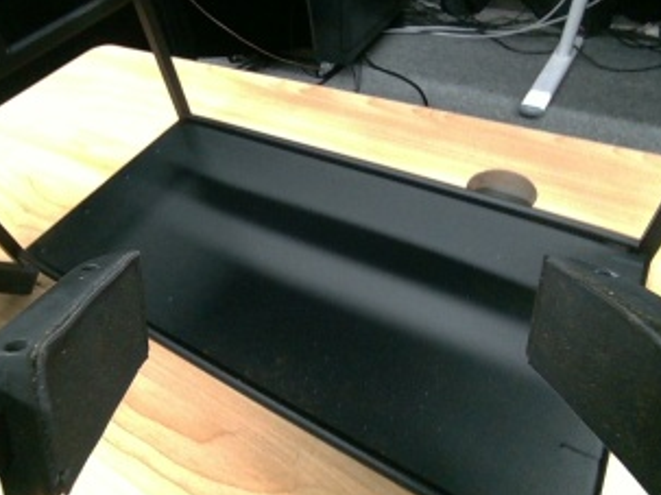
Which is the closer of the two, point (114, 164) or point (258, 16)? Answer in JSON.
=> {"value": "point (114, 164)"}
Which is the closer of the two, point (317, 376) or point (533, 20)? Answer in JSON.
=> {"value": "point (317, 376)"}
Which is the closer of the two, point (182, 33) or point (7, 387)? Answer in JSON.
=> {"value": "point (7, 387)"}
